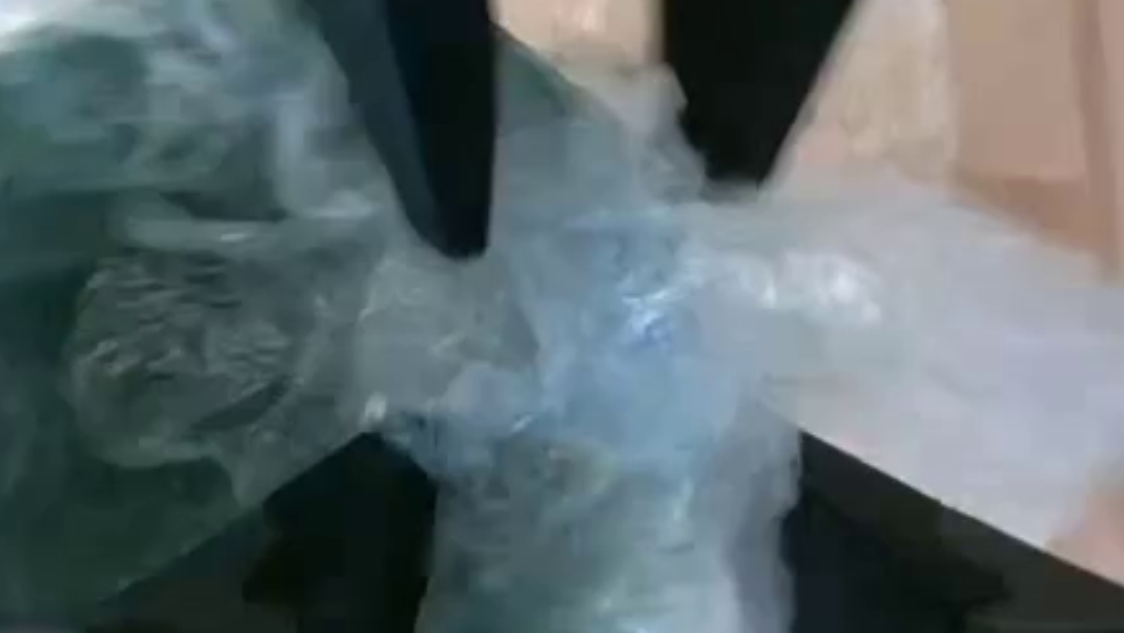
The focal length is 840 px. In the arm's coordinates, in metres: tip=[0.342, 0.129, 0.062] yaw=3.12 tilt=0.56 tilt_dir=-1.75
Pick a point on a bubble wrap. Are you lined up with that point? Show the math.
Bubble wrap: at (616, 454)
Going straight down, the gripper lands at: (588, 443)
Offset right in the image ≈ -0.001 m
Offset up in the image ≈ -0.002 m
Image right, in the arm's axes = (cos(yaw), sin(yaw)) = (cos(3.12), sin(3.12)) = (-1.000, 0.022)
Image up, in the arm's axes = (-sin(yaw), cos(yaw)) = (-0.022, -1.000)
Move = offset right · image right + offset up · image up = -0.001 · (-1.000, 0.022) + (-0.002) · (-0.022, -1.000) = (0.001, 0.002) m
Goal = tip + move = (0.342, 0.129) + (0.001, 0.002) = (0.343, 0.131) m
Length of the move = √(0.001² + 0.002²) = 0.002 m
Lined up (within 0.02 m)? 0.002 < 0.02, so yes
